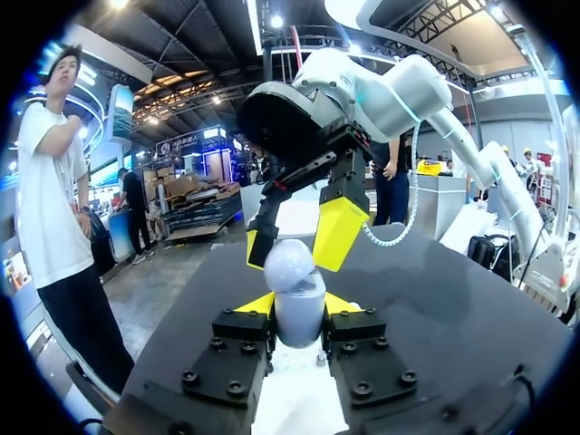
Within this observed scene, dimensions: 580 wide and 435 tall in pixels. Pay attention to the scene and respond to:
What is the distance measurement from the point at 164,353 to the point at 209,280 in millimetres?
227

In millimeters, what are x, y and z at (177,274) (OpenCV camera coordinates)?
(-1293, 556, 1680)

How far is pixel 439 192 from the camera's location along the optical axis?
4.445 ft

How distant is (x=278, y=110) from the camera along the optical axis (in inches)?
5.52

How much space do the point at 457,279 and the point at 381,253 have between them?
8.16 inches

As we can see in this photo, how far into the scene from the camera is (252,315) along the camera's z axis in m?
0.078

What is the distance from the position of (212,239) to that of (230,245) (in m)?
2.353

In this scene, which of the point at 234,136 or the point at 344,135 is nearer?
the point at 344,135

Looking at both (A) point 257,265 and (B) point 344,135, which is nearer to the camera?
(B) point 344,135

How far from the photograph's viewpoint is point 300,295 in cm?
8.1

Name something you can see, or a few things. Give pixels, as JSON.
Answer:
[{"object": "case", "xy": [292, 288]}]

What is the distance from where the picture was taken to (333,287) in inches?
13.07

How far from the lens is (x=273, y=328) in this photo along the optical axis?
0.086 metres

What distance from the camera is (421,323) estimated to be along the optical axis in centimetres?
20.0

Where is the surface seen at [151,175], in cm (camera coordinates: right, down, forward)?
(-409.2, -129.7, 404.2)

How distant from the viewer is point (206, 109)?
446.5cm

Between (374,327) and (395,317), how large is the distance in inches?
8.40

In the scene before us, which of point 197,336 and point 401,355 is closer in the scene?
point 401,355
